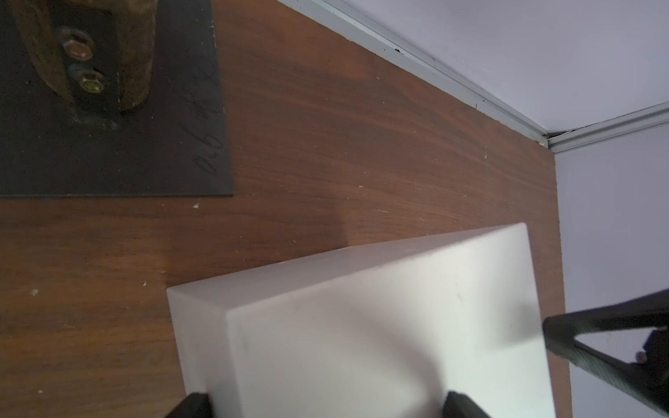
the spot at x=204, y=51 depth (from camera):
20.7 cm.
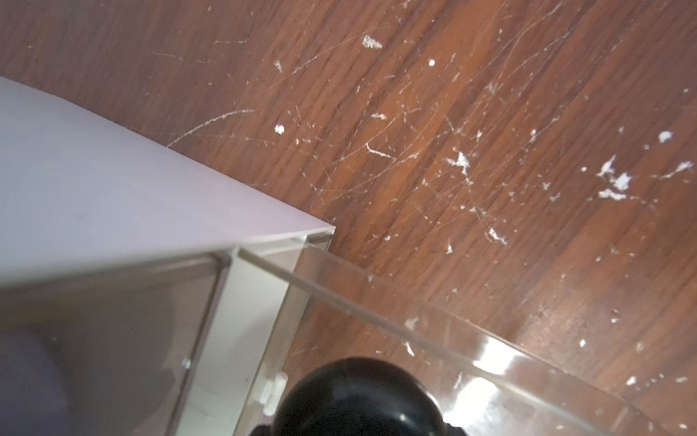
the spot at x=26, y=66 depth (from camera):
18.5 cm.
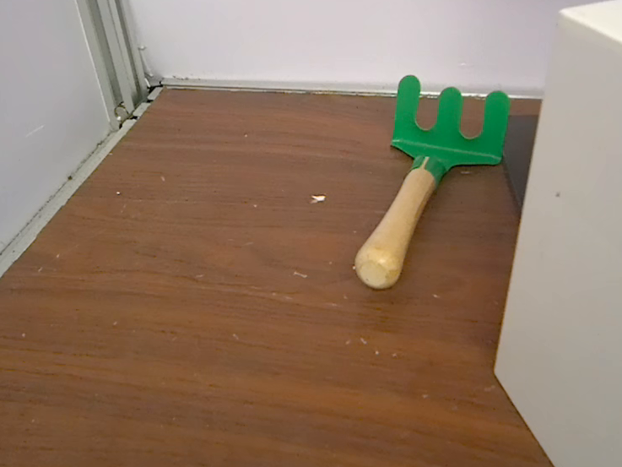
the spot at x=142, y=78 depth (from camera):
52.7 cm.
